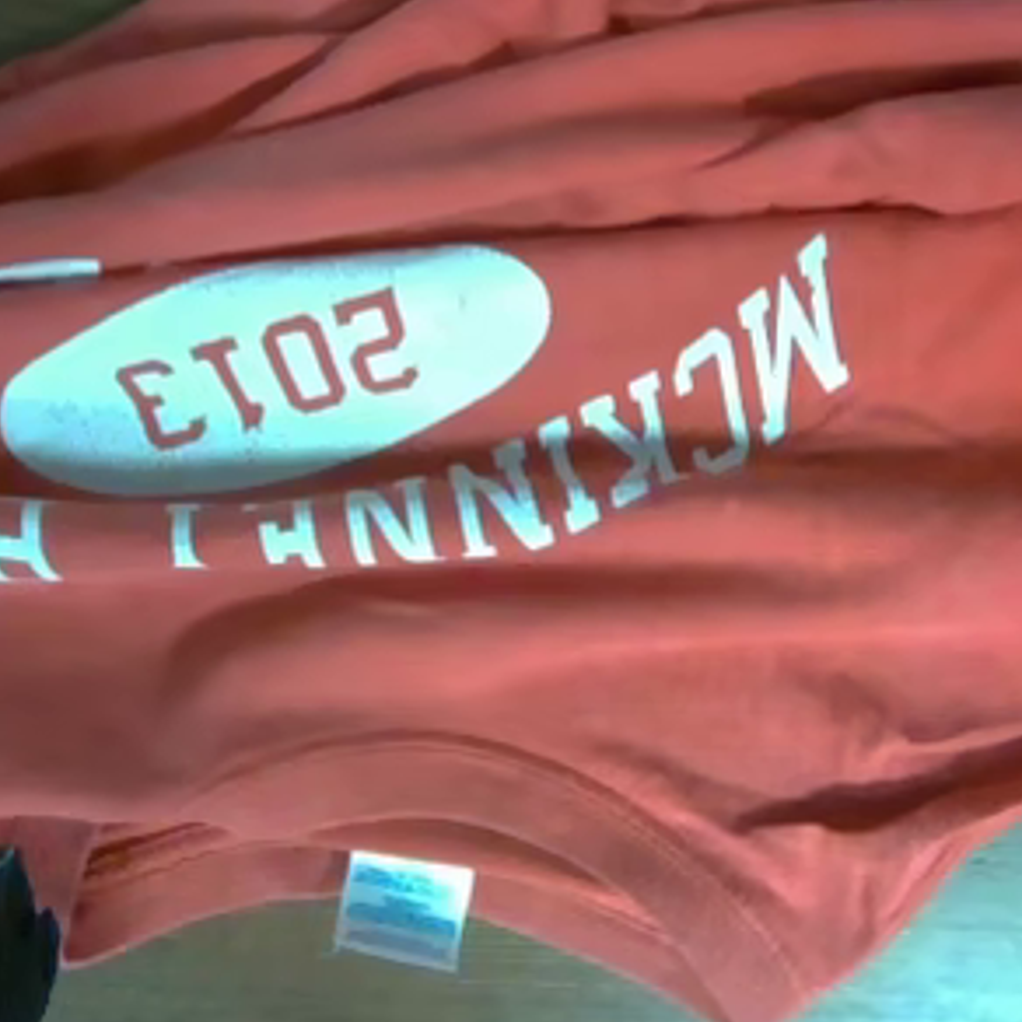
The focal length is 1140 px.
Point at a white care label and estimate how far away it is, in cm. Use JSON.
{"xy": [407, 897], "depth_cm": 31.2}
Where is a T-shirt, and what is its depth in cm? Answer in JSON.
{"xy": [568, 414], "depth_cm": 29.9}
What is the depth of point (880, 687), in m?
0.30
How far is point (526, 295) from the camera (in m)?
0.29
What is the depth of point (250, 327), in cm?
29.0
